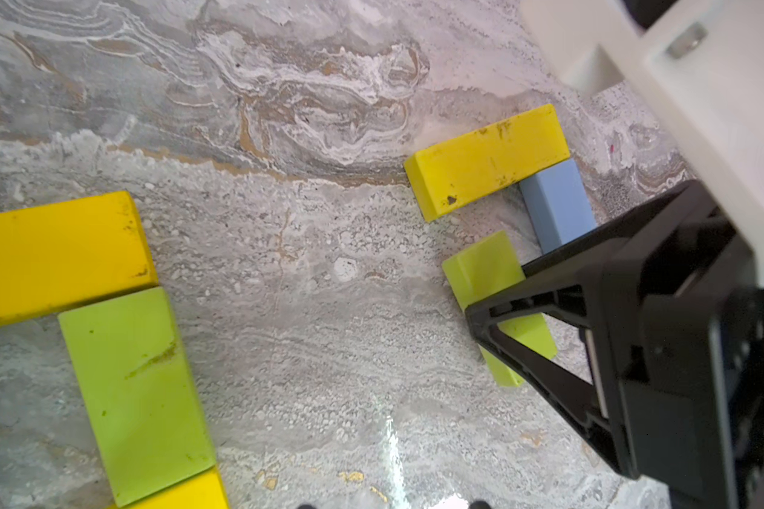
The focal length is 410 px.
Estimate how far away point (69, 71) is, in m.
0.144
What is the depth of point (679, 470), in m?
0.098
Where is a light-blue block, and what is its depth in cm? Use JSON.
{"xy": [553, 187], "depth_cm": 20.9}
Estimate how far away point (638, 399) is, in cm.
10.2
